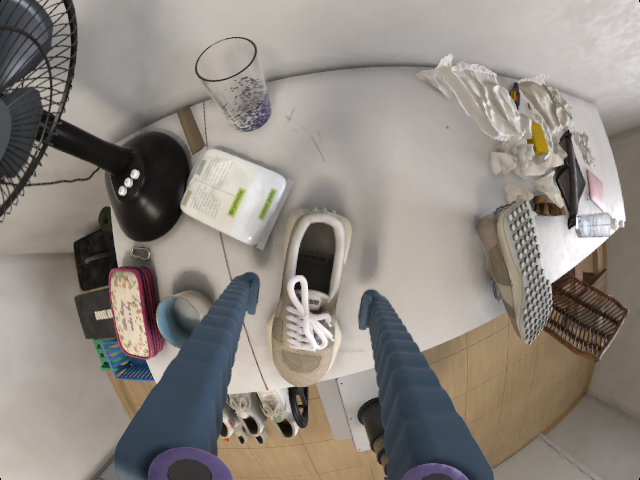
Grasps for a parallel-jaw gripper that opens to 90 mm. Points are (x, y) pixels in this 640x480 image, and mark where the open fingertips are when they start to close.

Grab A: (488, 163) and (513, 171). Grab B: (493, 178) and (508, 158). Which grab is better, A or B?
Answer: B

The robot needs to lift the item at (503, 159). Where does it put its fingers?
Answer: [[491, 145], [513, 178]]

